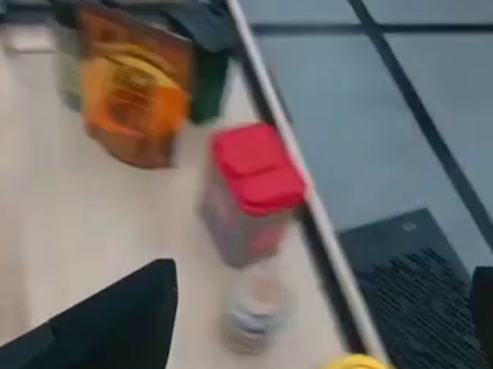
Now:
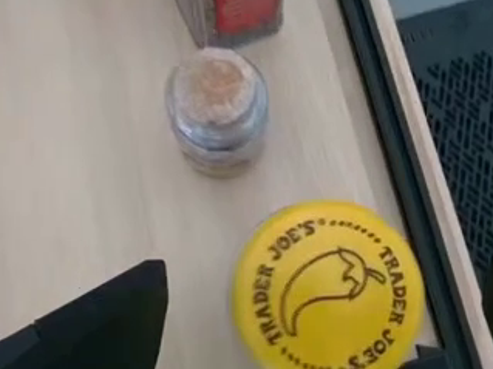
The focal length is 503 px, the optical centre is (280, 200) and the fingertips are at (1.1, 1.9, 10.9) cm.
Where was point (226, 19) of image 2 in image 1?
[253, 249]
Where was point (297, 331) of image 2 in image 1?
out of view
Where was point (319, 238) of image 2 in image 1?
out of view
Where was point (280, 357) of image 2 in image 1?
out of view
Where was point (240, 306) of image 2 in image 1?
out of view
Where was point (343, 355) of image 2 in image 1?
out of view
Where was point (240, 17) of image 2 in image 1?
[261, 248]
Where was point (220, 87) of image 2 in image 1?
[267, 293]
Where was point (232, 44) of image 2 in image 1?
[251, 262]
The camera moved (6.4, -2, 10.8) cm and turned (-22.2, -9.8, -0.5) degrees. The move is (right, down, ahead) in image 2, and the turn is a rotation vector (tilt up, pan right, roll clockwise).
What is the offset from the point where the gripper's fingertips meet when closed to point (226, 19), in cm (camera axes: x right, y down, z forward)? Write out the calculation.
Same point in image 1: (253, 249)
Lens distortion: small
With the camera's turn undone = (253, 249) rotated by (22.2, 9.8, 0.5) degrees = (342, 49)
Disparity in x = 342 − 226 = 116 px
Pixels from centre = 342 − 280 = 62 px
Depth = (focal length × move right − pixels from centre × move ahead) / disparity = (503 × 6.4 − 62 × 10.8) / 116 = (3219.2 − 669.6) / 116 = 2549.6 / 116 = 22.0 cm
Right of the camera = (x − centre x) × depth / focal length = (226 − 280) × 22.0 / 503 = -2.4 cm
Down from the camera = (y − centre y) × depth / focal length = (19 − 200) × 22.0 / 503 = -7.9 cm
Offset = (right, down, depth) − fingertips = (-2.4, -7.9, 22.0) − (1.1, 1.9, 10.9) = (-3.5, -9.8, 11.1) cm
Between the fingers? no
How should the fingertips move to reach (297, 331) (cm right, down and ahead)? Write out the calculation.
Same point in image 1: out of view, so can't triangulate
Depth ≈ 11.9 cm
Right of the camera = (x − centre x) × depth / focal length = (297 − 280) × 11.9 / 503 = 0.4 cm
Down from the camera = (y − centre y) × depth / focal length = (331 − 200) × 11.9 / 503 = 3.1 cm
Offset = (right, down, depth) − fingertips = (0.4, 3.1, 11.9) − (1.1, 1.9, 10.9) = (-0.7, 1.2, 1.0) cm
Between the fingers? maybe
